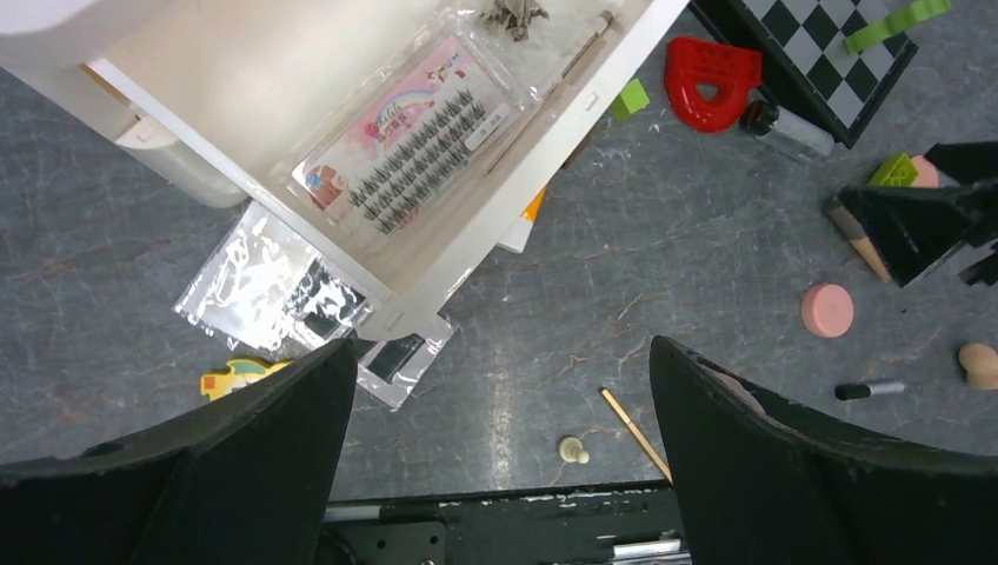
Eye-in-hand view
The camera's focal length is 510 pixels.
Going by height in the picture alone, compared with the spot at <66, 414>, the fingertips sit higher.
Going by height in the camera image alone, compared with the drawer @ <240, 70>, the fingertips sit lower.
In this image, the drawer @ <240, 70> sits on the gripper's left.
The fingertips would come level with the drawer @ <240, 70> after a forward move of 13.9 cm.
